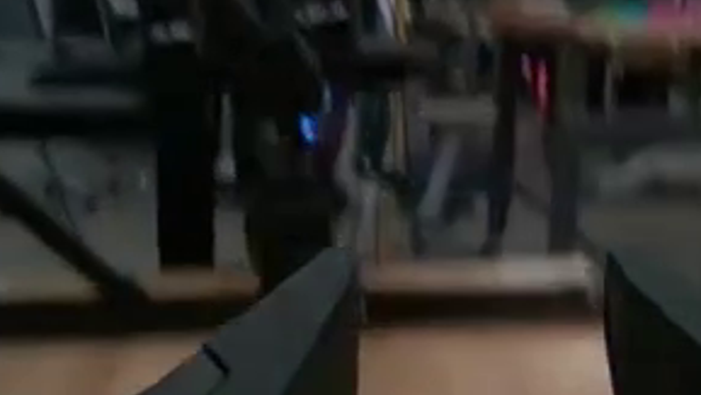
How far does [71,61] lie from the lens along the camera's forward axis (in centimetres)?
122.6

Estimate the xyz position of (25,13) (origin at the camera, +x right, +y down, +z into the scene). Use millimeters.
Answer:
(-1399, -801, 3425)

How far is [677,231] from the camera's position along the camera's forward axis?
279.8 centimetres

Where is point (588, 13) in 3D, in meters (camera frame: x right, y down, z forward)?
(0.712, -0.551, 2.281)

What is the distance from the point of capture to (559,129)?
2.313 metres

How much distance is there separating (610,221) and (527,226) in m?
0.311

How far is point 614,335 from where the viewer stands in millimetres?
95

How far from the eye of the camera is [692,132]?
2310 mm

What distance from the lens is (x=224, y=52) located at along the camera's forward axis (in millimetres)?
658

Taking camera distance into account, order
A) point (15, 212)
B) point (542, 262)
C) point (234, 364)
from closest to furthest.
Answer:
point (234, 364)
point (15, 212)
point (542, 262)

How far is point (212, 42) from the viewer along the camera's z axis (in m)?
0.653

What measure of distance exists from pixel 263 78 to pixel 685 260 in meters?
2.500

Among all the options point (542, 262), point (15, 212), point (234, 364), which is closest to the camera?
point (234, 364)

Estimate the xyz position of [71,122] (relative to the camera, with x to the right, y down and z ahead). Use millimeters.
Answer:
(-374, -103, 1077)

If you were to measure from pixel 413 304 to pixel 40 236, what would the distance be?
0.383 metres

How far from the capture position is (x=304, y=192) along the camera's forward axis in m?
0.799

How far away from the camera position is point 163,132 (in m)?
1.068

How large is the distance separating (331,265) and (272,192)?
700 mm

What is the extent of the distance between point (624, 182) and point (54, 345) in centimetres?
209.5

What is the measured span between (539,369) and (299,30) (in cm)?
38.1

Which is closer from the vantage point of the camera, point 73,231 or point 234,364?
point 234,364

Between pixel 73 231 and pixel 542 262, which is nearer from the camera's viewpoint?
pixel 73 231
